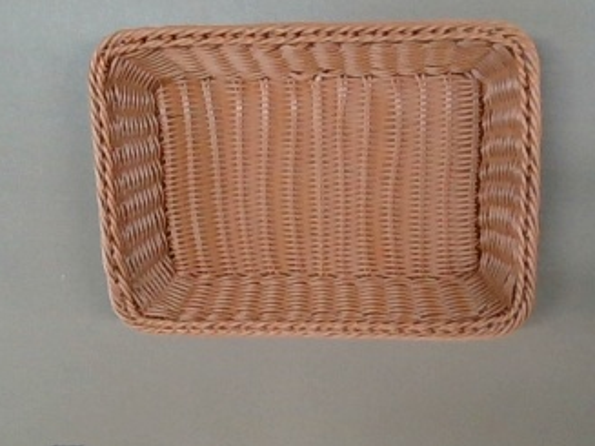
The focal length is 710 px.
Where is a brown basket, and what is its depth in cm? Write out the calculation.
Location: (306, 177)
Endpoints: (99, 180), (537, 180)
Apparent size = 537 - 99 = 438 px
Real size ≈ 34.3 cm
Depth = focal length · real size / apparent size = 710 · 34.3 / 438 = 55.6 cm
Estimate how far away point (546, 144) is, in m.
0.590
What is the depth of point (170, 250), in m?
0.627
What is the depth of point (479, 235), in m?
0.605
